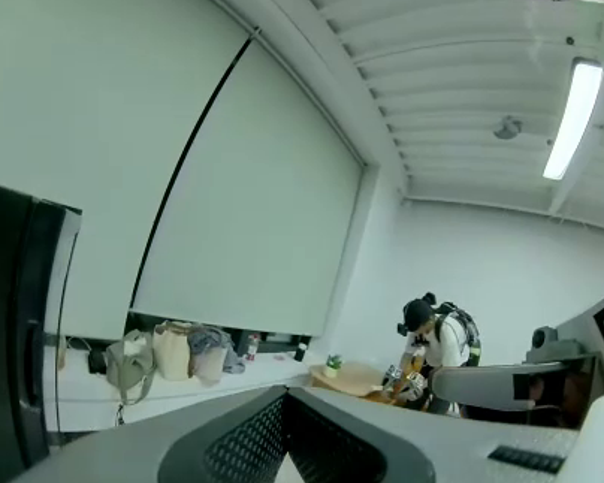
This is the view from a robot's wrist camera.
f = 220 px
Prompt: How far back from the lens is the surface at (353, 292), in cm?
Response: 231.0 cm

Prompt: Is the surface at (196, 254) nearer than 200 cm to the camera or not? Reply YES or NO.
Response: YES

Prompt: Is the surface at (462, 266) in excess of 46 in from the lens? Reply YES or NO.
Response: YES

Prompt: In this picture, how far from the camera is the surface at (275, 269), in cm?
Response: 169.1 cm

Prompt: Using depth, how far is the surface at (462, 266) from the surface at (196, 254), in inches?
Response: 115.6 in

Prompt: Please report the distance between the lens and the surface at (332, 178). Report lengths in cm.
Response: 213.8 cm

